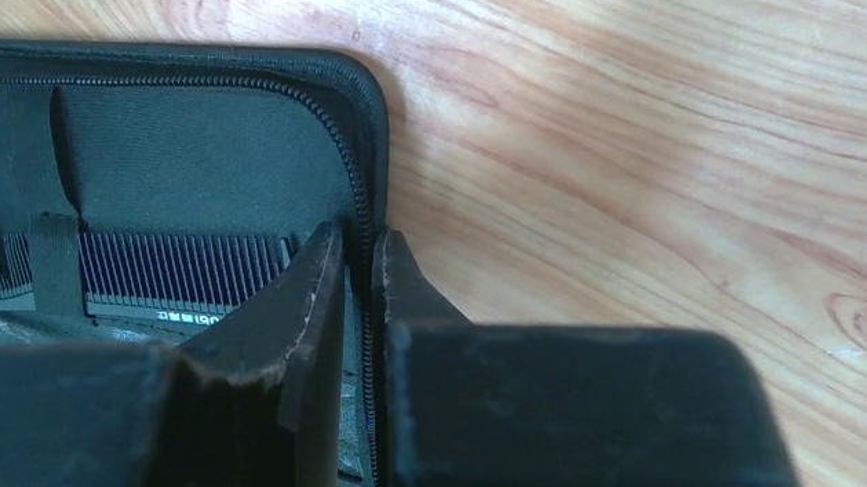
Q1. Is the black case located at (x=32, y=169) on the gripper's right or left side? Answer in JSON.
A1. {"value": "left"}

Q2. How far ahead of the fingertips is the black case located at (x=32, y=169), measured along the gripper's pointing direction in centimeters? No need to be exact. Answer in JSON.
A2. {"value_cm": 3}

